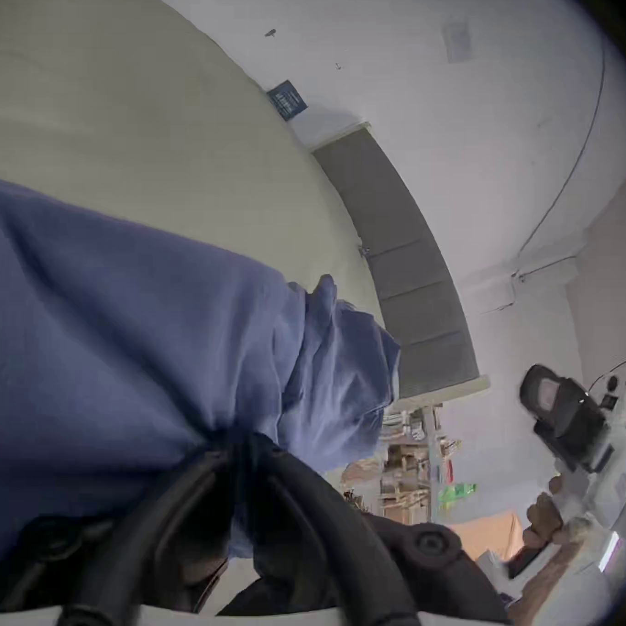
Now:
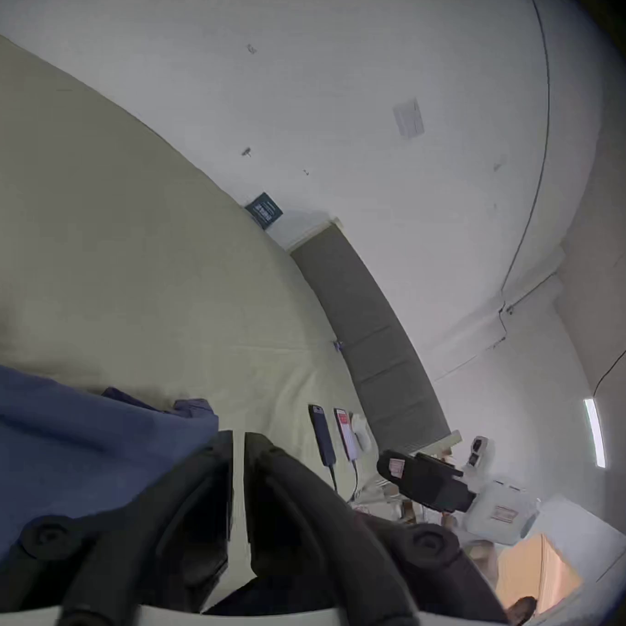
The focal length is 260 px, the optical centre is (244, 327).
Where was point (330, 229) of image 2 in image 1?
[360, 133]
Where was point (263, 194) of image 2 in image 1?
[286, 82]
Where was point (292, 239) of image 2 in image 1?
[316, 137]
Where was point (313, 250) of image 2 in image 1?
[340, 153]
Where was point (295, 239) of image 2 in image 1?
[320, 137]
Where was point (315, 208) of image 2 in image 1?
[344, 108]
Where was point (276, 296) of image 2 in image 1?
[300, 170]
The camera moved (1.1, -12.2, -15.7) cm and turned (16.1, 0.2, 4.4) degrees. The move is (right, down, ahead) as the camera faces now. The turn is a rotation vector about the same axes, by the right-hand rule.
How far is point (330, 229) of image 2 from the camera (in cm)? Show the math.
Same point in image 1: (360, 133)
Lens distortion: too large to triangulate
Depth: about 127.3 cm
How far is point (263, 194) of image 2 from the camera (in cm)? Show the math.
Same point in image 1: (286, 82)
Lens distortion: too large to triangulate
Depth: about 114.0 cm
